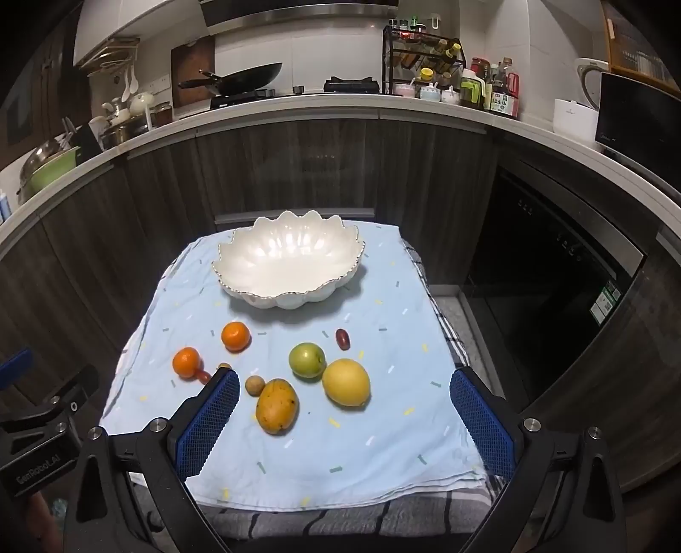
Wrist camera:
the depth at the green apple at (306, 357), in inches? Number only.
12.6
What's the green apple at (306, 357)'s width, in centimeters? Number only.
4.6
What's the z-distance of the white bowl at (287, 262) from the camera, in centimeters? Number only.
53.4
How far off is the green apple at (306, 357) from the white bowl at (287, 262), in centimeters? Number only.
26.7
